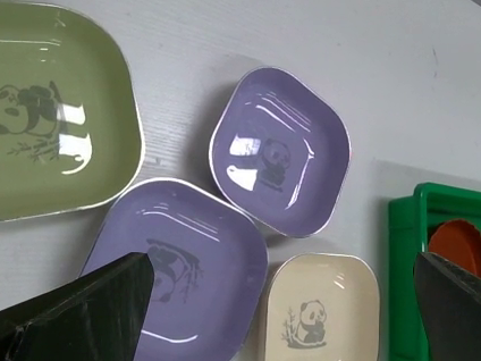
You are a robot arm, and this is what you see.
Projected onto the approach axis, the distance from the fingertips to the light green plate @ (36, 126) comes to 6.7 inches.
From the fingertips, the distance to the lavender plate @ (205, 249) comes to 10.0 inches.
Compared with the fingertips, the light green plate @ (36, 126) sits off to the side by 7.3 inches left.
